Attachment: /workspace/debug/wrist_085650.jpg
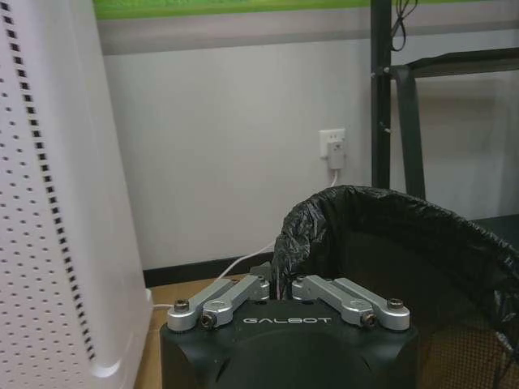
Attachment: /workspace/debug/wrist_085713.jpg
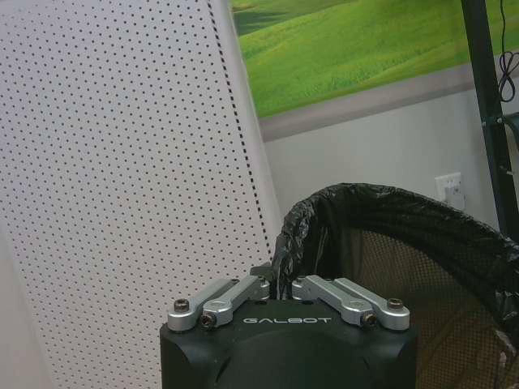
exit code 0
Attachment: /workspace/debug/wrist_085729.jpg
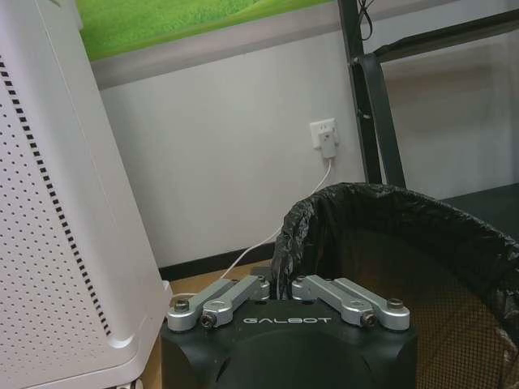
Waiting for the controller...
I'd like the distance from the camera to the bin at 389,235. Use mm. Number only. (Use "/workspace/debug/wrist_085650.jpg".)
270

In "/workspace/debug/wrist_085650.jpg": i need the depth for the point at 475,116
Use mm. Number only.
1054

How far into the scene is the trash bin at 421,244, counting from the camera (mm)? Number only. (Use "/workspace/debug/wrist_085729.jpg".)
269

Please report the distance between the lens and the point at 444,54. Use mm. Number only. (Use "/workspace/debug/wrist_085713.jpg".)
1021

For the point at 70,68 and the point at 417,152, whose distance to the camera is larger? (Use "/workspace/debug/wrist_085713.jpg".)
point at 417,152

